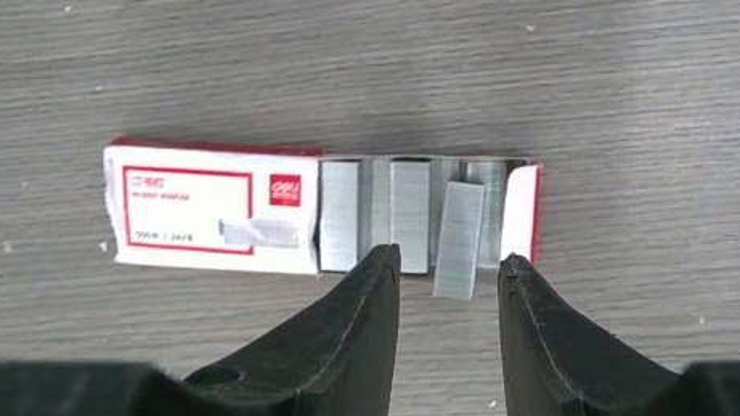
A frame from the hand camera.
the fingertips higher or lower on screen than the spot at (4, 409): Higher.
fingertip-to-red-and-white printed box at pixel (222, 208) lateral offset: 7.1 centimetres to the left.
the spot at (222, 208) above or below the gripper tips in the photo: Above.
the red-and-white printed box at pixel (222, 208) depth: 19.5 centimetres.
